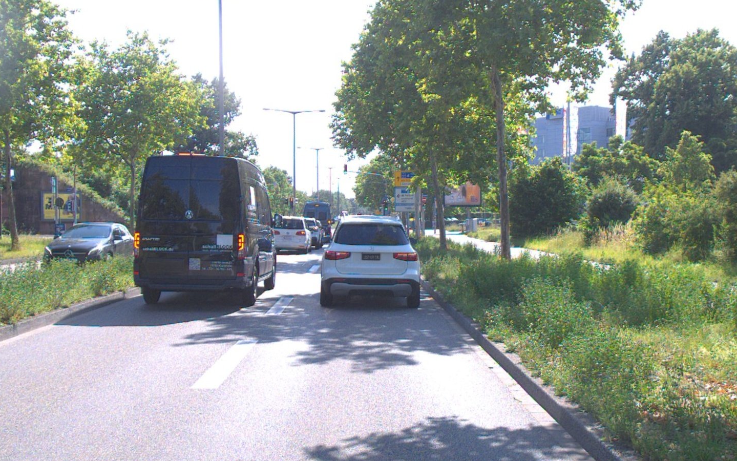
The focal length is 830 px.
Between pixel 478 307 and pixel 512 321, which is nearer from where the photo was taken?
pixel 512 321

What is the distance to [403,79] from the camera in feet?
106

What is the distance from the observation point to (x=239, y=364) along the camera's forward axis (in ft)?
29.3

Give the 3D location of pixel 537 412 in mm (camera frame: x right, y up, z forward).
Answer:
(1405, -1439, 6871)

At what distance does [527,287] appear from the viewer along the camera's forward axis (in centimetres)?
1096

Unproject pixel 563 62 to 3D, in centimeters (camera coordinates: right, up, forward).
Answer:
(535, 441, 2254)

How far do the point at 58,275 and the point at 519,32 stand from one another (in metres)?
9.66

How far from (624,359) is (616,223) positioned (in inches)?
1281

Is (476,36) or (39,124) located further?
(39,124)

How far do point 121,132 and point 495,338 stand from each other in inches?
1690

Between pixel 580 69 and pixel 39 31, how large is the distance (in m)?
21.7

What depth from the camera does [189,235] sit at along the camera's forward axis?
13.7 metres

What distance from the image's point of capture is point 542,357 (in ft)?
27.1

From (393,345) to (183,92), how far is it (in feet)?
147

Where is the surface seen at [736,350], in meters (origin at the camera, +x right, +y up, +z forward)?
(3.75, -1.17, 8.38)

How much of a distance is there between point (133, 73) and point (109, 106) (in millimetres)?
2649

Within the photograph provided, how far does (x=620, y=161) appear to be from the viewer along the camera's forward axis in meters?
60.3

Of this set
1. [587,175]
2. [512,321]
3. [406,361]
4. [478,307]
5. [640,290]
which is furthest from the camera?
[587,175]

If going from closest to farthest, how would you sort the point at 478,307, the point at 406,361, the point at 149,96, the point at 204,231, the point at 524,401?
the point at 524,401, the point at 406,361, the point at 478,307, the point at 204,231, the point at 149,96

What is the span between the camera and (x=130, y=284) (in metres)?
16.7

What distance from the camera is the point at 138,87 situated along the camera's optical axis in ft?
169

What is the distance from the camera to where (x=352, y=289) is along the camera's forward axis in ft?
46.7

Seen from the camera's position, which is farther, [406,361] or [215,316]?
[215,316]
